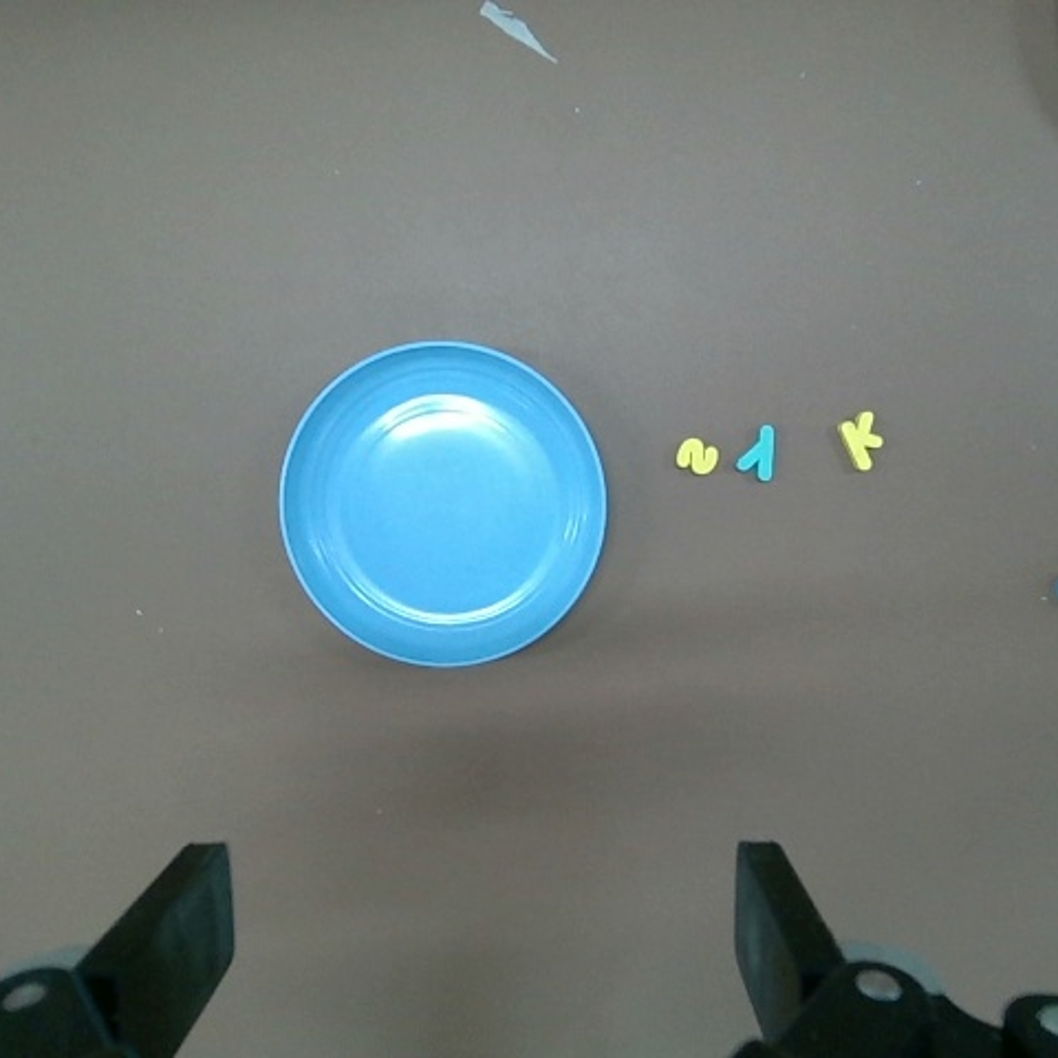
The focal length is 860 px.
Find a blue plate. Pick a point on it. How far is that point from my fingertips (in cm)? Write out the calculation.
Where the fingertips would meet: pixel (486, 861), depth ≈ 16.4 cm
Blue plate: pixel (441, 486), depth ≈ 53.3 cm
Ahead = object depth - fingertip depth = 53.3 - 16.4 = 36.9 cm
Right of the fingertips ≈ -5.1 cm
Down from the fingertips ≈ -9.5 cm
Total distance = √(ahead² + right² + down²) = √(36.9² + (-5.1)² + (-9.5)²) = 38.4 cm
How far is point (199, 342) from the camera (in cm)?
52.7
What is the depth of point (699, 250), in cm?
52.4
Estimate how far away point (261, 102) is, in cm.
51.0
